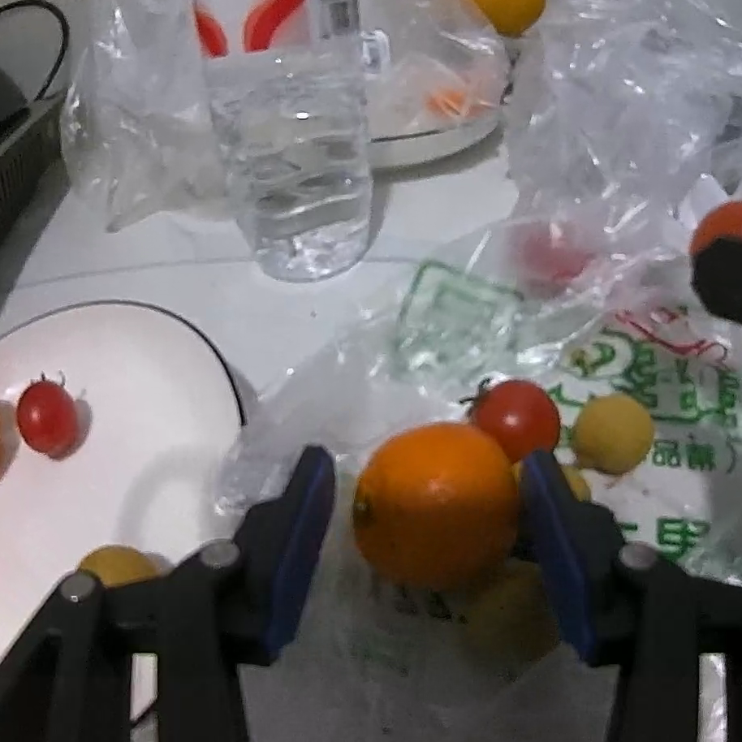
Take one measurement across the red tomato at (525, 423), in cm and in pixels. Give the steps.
Physical size ≈ 2.9 cm
Edge pixels: (485, 383), (551, 450)
Apparent size = sqrt((551 - 485)^2 + (450 - 383)^2) = 94 px
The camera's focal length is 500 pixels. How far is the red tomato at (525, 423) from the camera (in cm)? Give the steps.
Depth = focal length * physical size / apparent size = 500 * 2.9 / 94 = 15.4 cm
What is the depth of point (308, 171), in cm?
19.4
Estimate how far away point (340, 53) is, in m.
0.17
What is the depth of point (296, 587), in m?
0.08
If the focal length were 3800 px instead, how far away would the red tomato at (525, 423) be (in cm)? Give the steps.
Depth = focal length * physical size / apparent size = 3800 * 2.9 / 94 = 117.2 cm
